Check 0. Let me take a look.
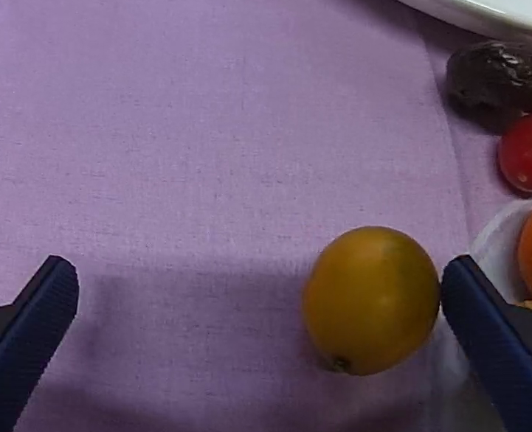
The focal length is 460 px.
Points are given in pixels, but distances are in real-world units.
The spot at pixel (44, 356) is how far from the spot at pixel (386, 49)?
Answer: Around 169 millimetres
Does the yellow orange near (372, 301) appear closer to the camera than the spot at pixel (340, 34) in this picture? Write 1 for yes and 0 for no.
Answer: 1
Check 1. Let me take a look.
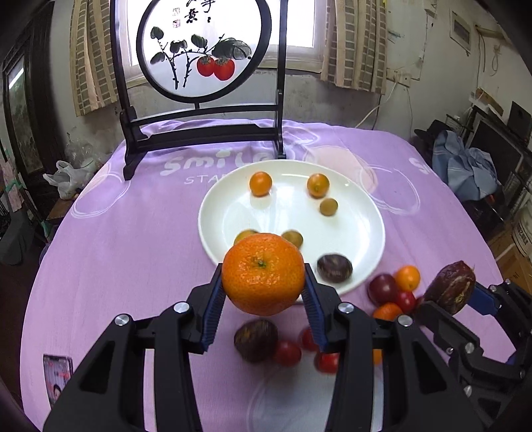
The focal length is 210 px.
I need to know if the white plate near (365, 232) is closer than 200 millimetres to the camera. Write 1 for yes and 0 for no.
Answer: 0
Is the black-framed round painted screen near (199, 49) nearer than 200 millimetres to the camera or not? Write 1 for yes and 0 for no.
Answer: 0
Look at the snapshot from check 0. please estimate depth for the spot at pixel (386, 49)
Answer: Around 179 millimetres
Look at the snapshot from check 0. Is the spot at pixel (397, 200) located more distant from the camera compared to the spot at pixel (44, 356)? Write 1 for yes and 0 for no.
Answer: 1
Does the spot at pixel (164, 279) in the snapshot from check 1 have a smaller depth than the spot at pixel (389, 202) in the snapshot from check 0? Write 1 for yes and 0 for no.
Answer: 0
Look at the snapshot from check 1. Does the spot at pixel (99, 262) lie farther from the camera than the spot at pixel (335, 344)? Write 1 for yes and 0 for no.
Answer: 1
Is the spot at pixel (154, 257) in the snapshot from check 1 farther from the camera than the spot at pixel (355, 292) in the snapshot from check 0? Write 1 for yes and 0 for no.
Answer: 1
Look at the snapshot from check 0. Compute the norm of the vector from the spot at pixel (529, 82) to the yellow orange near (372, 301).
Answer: Around 94 millimetres
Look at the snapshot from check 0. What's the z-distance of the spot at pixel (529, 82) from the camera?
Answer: Around 131 millimetres
